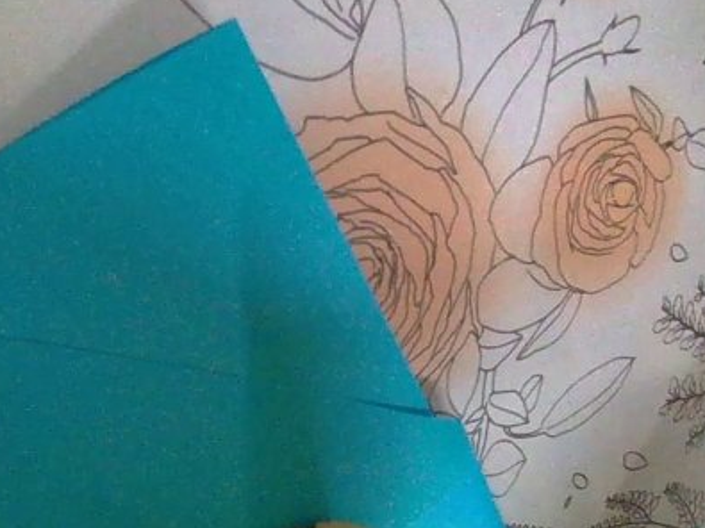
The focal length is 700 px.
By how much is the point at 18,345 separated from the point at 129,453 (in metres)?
0.02

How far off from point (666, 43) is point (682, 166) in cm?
1.9

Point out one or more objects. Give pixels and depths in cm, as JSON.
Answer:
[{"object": "paper", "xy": [45, 393], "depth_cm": 6.4}]

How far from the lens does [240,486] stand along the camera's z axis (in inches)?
3.04

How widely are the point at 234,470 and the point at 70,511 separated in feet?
0.06

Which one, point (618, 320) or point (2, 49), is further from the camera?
point (618, 320)

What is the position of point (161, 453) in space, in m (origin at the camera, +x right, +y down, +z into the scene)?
(-0.020, 0.020, 0.071)

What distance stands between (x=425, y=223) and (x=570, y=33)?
3.2cm

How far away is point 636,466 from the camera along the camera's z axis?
124mm

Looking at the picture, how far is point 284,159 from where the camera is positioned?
7.0 cm

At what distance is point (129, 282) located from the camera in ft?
0.21

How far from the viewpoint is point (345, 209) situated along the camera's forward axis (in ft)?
0.27

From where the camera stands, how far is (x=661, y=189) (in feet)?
0.36

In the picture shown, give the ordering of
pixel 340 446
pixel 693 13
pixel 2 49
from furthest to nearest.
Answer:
pixel 693 13 → pixel 340 446 → pixel 2 49

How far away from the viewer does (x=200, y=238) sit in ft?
0.22

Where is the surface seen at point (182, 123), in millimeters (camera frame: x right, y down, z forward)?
(-16, -13, 65)

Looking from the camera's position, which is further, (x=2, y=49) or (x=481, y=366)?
(x=481, y=366)

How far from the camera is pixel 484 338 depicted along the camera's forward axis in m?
0.10
